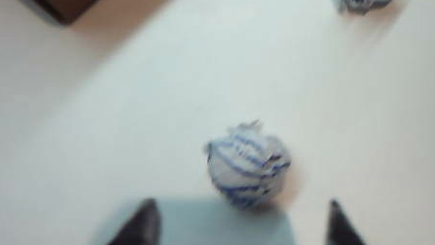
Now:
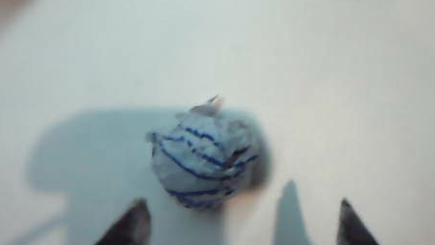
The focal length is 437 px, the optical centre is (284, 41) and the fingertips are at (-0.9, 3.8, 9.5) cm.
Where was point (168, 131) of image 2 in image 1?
[221, 140]
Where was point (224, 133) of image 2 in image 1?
[264, 141]
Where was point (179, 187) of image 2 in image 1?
[228, 183]
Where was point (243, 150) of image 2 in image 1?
[278, 157]
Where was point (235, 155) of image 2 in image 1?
[272, 159]
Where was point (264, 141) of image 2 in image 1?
[295, 159]
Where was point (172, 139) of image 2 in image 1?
[224, 145]
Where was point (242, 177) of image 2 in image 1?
[277, 180]
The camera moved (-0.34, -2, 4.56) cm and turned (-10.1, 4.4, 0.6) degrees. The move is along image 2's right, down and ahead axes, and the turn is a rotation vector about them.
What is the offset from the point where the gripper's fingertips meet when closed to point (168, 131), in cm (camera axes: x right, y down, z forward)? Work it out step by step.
Match in image 1: (221, 140)
Lens distortion: small
With the camera's turn undone = (221, 140) rotated by (10.1, -4.4, -0.6) degrees = (189, 63)
Disparity in y = 63 - 131 = -68 px
Pixels from centre = 63 - 41 = 22 px
Depth = (focal length · move down - pixels from centre · move ahead) / disparity = (437 · (-2) - 22 · 4.56) / (-68) = (-874 - 100.32) / (-68) = -974.32 / (-68) = 14.3 cm
Right of the camera = (x - centre x) · depth / focal length = (168 - 284) · 14.3 / 437 = -3.8 cm
Down from the camera = (y - centre y) · depth / focal length = (131 - 41) · 14.3 / 437 = 2.9 cm
Offset = (right, down, depth) - fingertips = (-3.8, 2.9, 14.3) - (-0.9, 3.8, 9.5) = (-2.9, -0.9, 4.8) cm
Between the fingers? no
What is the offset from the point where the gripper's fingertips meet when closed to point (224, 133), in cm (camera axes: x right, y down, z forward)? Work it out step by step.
Match in image 1: (264, 141)
Lens distortion: small
With the camera's turn undone = (264, 141) rotated by (10.1, -4.4, -0.6) degrees = (232, 63)
Disparity in y = 63 - 133 = -70 px
Pixels from centre = 63 - 41 = 22 px
Depth = (focal length · move down - pixels from centre · move ahead) / disparity = (437 · (-2) - 22 · 4.56) / (-70) = (-874 - 100.32) / (-70) = -974.32 / (-70) = 13.9 cm
Right of the camera = (x - centre x) · depth / focal length = (224 - 284) · 13.9 / 437 = -1.9 cm
Down from the camera = (y - centre y) · depth / focal length = (133 - 41) · 13.9 / 437 = 2.9 cm
Offset = (right, down, depth) - fingertips = (-1.9, 2.9, 13.9) - (-0.9, 3.8, 9.5) = (-1.0, -0.9, 4.4) cm
Between the fingers? no
